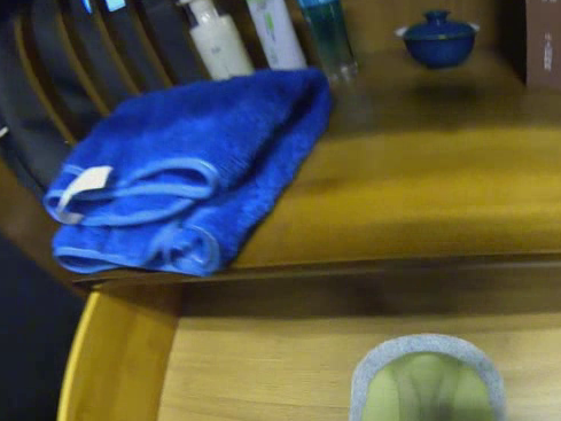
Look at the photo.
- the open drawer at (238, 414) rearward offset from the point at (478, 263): 10.8 centimetres
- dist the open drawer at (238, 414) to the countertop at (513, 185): 26.9 centimetres
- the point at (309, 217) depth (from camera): 20.9 centimetres
